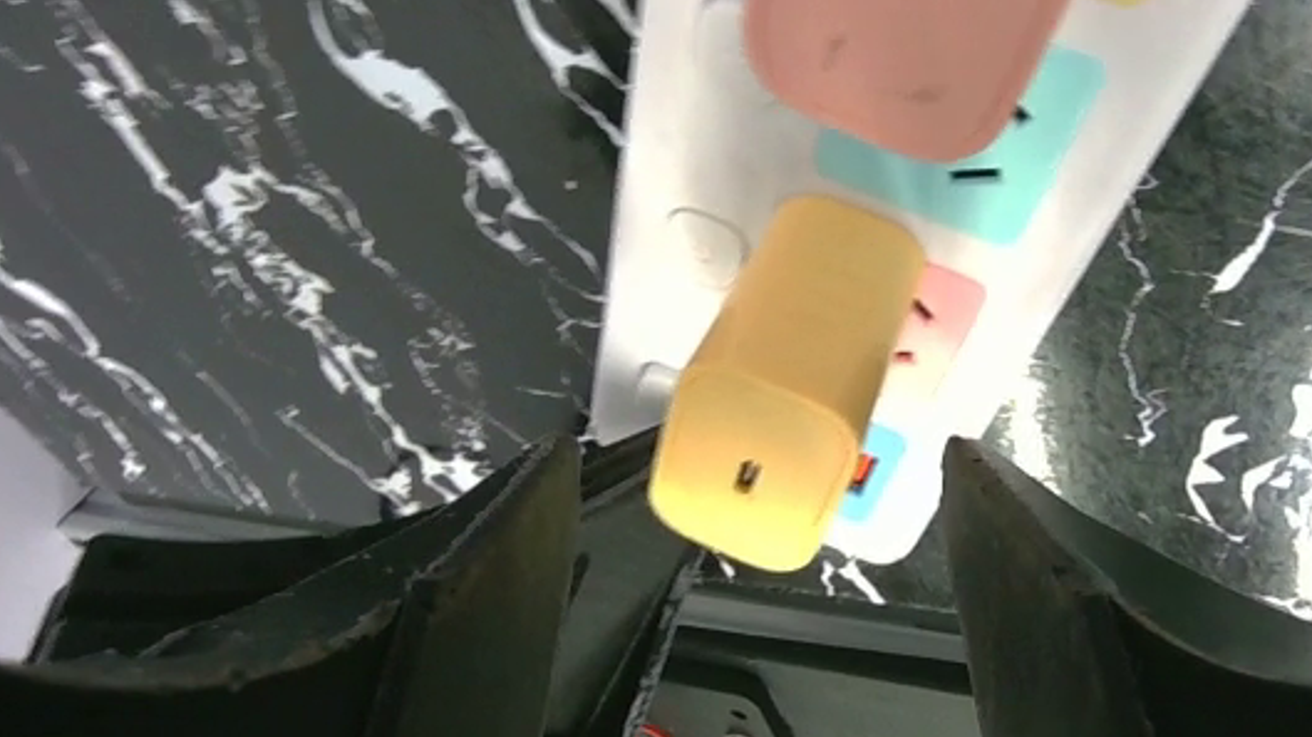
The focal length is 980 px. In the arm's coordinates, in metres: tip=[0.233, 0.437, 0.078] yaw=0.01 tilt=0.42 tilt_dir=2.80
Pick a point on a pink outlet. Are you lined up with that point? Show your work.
Pink outlet: pixel (948, 301)
Where the gripper would land: (885, 230)
Offset right in the picture ≈ 0.019 m
Offset up in the picture ≈ 0.010 m (measured in the arm's xy plane; from this camera angle, the point appears below the landing spot)
Picture right, in the arm's axes = (cos(yaw), sin(yaw)) = (cos(0.01), sin(0.01)) = (1.000, 0.010)
Picture up, in the arm's axes = (-sin(yaw), cos(yaw)) = (-0.010, 1.000)
Move = offset right × picture right + offset up × picture up = 0.019 × (1.000, 0.010) + 0.010 × (-0.010, 1.000) = (0.019, 0.010) m
New position = tip + move = (0.233, 0.437) + (0.019, 0.010) = (0.252, 0.447) m
Distance to move = √(0.019² + 0.010²) = 0.021 m
Lined up (within 0.02 m)? 0.021 ≥ 0.02, so no
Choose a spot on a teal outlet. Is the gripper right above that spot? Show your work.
Teal outlet: pixel (988, 197)
Where the gripper would land: (885, 230)
Offset right in the picture ≈ 0.022 m
Offset up in the picture ≈ 0.032 m
Picture right, in the arm's axes = (cos(yaw), sin(yaw)) = (cos(0.01), sin(0.01)) = (1.000, 0.010)
Picture up, in the arm's axes = (-sin(yaw), cos(yaw)) = (-0.010, 1.000)
Move = offset right × picture right + offset up × picture up = 0.022 × (1.000, 0.010) + 0.032 × (-0.010, 1.000) = (0.022, 0.032) m
New position = tip + move = (0.233, 0.437) + (0.022, 0.032) = (0.255, 0.469) m
Distance to move = √(0.022² + 0.032²) = 0.039 m
Lined up (within 0.02 m)? 0.039 ≥ 0.02, so no
